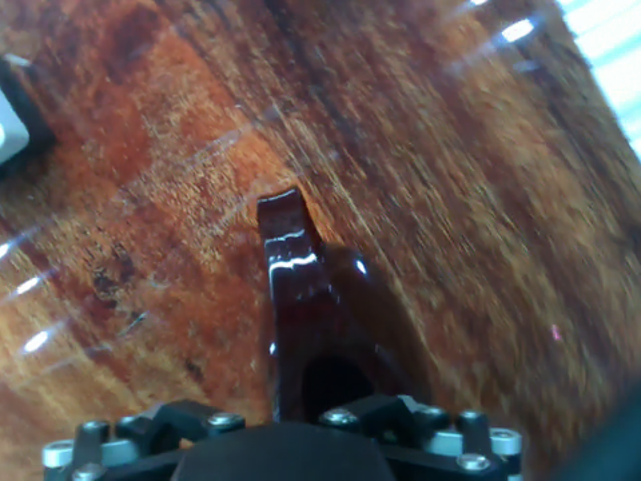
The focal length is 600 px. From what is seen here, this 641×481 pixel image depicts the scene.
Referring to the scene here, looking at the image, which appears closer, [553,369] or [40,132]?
[40,132]

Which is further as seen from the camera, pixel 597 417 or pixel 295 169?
pixel 597 417

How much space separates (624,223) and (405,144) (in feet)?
0.513

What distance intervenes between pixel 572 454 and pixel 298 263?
27.9 cm

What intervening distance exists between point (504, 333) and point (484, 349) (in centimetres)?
1.8

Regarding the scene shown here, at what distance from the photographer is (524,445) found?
445mm

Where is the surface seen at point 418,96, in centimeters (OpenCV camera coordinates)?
(6.5, -9.5, 40.1)

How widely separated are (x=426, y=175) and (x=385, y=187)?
29 millimetres

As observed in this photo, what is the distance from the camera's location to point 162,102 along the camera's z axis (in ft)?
1.310

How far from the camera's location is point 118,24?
0.391 m

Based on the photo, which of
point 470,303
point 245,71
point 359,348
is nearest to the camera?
point 359,348

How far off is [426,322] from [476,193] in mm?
96

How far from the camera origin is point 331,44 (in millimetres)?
395

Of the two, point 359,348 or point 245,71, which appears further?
point 245,71

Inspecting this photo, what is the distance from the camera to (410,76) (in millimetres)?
399

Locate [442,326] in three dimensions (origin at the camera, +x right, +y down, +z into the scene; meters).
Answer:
(0.085, 0.060, 0.427)

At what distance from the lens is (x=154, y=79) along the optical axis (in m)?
0.397

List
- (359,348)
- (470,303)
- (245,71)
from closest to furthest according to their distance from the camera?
(359,348) → (245,71) → (470,303)

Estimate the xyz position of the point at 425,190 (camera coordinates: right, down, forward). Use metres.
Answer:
(0.071, -0.034, 0.411)

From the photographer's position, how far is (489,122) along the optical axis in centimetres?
40.4

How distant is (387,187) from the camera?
1.346 ft

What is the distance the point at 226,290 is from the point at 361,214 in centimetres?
10.8

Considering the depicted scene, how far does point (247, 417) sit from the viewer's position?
437 mm
